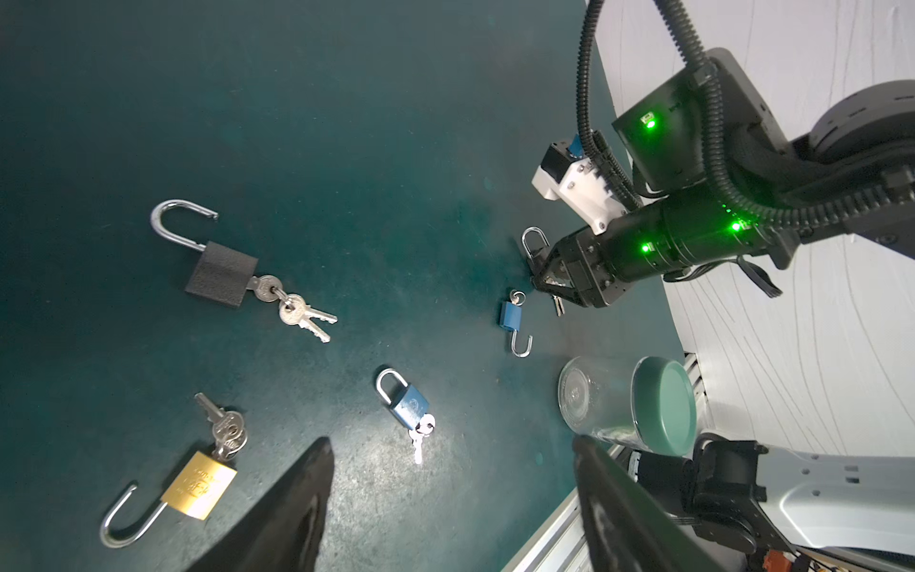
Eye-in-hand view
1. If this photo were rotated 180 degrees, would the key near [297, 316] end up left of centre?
No.
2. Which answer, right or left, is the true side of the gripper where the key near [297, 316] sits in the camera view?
Left.
